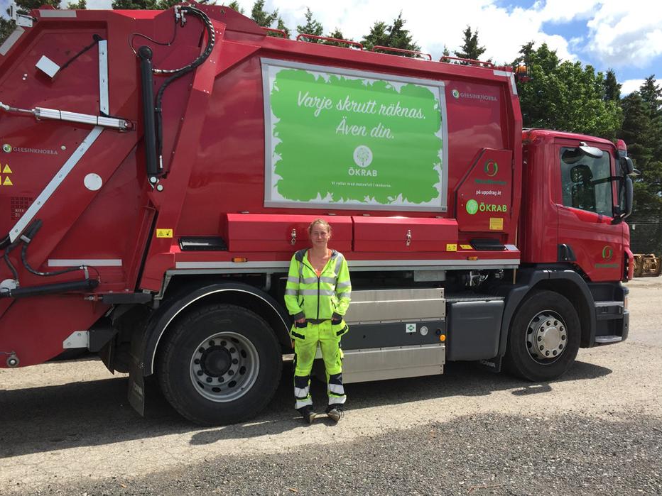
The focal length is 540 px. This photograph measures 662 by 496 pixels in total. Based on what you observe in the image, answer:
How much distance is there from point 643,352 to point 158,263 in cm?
692

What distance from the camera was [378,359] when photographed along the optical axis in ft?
17.0

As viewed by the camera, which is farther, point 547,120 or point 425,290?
point 547,120

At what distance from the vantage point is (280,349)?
481cm

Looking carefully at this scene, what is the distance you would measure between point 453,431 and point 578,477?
107 cm

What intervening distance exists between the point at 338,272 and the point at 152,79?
2214 millimetres

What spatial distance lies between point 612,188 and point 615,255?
0.82 meters

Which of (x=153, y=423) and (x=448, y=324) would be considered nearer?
(x=153, y=423)

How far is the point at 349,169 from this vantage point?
519 centimetres

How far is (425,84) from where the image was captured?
5.63m

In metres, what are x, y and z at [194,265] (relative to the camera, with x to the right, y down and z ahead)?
(-1.14, 0.15, 4.50)

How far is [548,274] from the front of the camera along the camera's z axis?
6.11 meters

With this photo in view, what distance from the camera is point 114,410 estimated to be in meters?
5.05

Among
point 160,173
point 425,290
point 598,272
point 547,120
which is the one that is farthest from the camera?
point 547,120

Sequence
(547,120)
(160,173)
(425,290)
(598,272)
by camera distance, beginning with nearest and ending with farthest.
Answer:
(160,173), (425,290), (598,272), (547,120)

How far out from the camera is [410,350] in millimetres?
5335

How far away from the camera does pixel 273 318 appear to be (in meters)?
4.90

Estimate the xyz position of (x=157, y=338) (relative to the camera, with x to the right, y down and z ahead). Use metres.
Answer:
(-1.39, 0.72, 4.31)

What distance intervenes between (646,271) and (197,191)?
72.7ft

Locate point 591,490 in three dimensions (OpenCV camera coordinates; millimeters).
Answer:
(1654, 1544, 3432)

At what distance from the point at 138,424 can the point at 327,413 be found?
163 cm

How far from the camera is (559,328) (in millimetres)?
6202
